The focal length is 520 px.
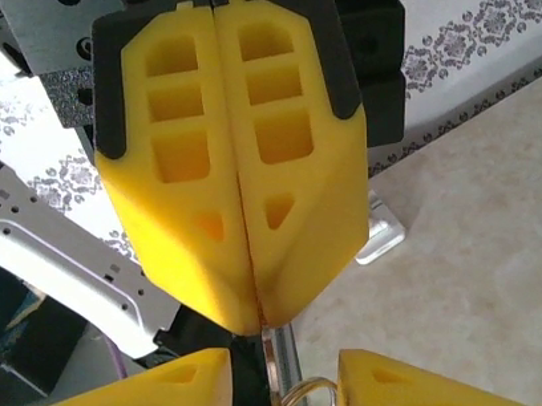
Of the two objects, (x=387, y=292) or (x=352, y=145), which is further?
(x=387, y=292)

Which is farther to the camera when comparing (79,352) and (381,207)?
(79,352)

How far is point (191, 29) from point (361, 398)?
77 millimetres

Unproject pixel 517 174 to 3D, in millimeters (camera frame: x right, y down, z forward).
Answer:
(270, -31, 564)

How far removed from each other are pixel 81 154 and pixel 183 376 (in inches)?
27.53

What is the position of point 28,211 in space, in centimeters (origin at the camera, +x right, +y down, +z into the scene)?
(-19.1, 0.7, 41.5)

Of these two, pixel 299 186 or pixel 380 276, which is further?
pixel 380 276

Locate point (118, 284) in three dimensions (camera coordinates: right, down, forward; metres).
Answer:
(-0.125, 0.067, 0.437)

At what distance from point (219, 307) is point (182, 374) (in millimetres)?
14

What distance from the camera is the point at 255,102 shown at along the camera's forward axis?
0.332ft

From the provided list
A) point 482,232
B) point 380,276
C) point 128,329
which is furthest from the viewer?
point 380,276

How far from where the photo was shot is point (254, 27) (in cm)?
10.6

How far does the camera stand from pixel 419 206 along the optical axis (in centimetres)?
61.7

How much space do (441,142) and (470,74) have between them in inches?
4.87

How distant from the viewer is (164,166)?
0.098 meters

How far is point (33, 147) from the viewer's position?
0.718 m

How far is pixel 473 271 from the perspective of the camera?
509mm

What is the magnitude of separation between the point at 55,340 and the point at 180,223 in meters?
0.777

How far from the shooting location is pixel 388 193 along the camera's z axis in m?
0.668

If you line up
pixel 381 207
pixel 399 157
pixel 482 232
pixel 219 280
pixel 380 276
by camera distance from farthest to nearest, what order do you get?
pixel 399 157
pixel 381 207
pixel 380 276
pixel 482 232
pixel 219 280

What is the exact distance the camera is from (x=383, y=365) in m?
0.084

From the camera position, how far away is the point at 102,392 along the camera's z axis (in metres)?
0.075

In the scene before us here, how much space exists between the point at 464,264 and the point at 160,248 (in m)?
0.478
